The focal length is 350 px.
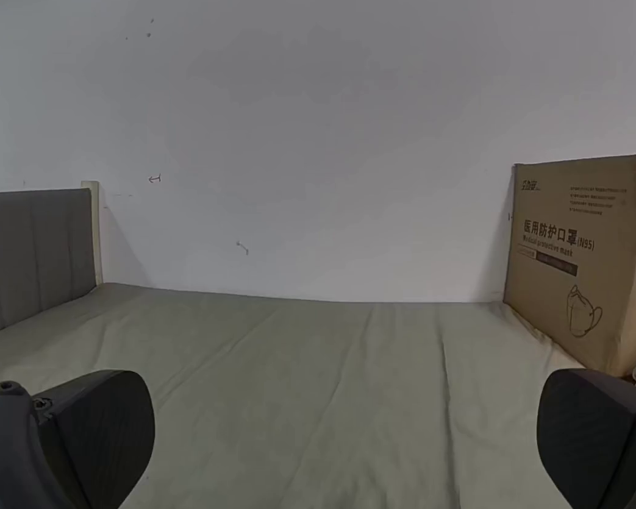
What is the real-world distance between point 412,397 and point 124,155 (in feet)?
3.868

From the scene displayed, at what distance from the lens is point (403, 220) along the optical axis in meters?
1.097

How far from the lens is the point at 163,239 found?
114.9 centimetres

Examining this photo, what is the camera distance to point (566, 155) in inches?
39.76

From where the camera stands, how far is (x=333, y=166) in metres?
1.074

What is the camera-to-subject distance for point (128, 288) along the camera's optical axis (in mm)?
1132

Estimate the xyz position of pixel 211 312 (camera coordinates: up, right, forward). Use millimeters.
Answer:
(-174, -313, 988)

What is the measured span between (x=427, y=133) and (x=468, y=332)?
0.634m

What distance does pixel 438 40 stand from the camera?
0.966m

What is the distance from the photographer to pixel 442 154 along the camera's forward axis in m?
1.046

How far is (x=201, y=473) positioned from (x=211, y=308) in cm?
65.7

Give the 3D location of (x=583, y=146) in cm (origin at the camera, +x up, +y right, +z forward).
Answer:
(38.0, 99.3, 99.7)

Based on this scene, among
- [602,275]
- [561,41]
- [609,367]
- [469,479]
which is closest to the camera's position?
[469,479]

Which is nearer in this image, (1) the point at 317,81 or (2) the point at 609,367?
(2) the point at 609,367

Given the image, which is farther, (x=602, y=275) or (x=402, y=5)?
(x=402, y=5)

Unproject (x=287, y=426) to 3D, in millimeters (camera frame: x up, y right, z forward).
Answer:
(-276, -52, 517)

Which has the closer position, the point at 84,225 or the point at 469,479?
the point at 469,479

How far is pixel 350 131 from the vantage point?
104.9 cm

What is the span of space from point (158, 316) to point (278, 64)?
0.865 meters

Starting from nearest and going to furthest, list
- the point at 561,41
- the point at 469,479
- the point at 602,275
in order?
the point at 469,479 < the point at 602,275 < the point at 561,41

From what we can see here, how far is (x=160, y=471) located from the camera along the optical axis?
38.6 centimetres

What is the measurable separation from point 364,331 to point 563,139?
3.238 feet

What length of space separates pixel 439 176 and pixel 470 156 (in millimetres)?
132
